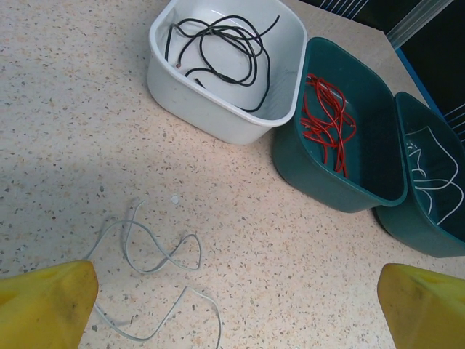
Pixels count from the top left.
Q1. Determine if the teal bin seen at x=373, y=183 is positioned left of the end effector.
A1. No.

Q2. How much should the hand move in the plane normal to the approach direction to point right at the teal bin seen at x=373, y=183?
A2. 18.0 centimetres to the right and 10.7 centimetres down.

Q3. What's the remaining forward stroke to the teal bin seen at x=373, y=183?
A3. 26.0 centimetres.

